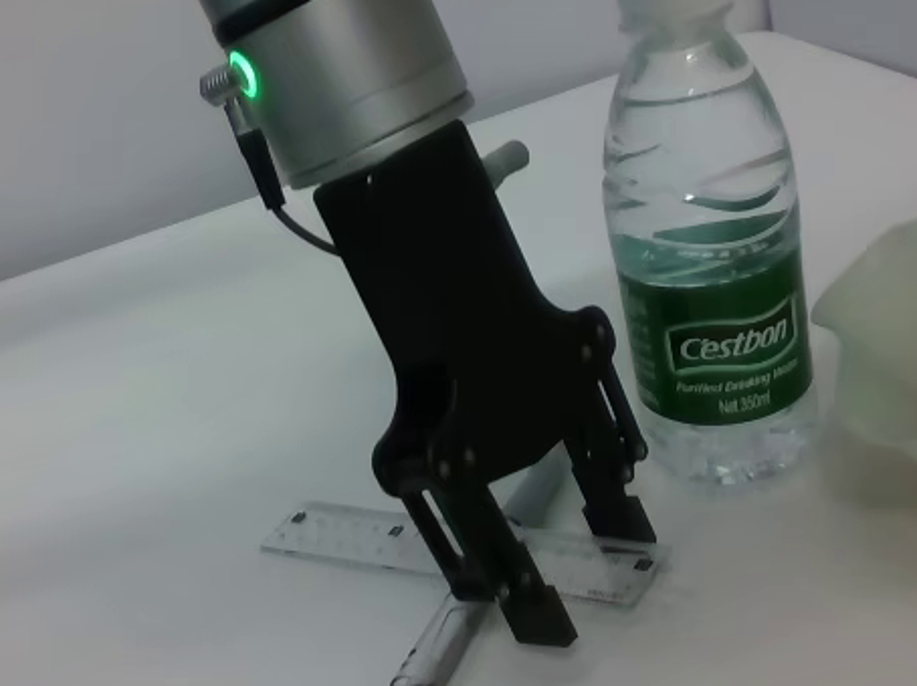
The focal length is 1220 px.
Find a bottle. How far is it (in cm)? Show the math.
Position in the image: (701, 206)
Endpoints: (609, 225), (797, 198)
Apparent size = √((797 - 609)² + (225 - 198)²) = 190 px
Physical size ≈ 5.8 cm
Depth = focal length × physical size / apparent size = 1220 × 5.8 / 190 = 37.2 cm
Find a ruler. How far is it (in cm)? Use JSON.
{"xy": [594, 569], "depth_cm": 40.5}
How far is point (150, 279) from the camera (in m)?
0.726
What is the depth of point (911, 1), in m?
0.687
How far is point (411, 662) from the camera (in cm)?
37.6
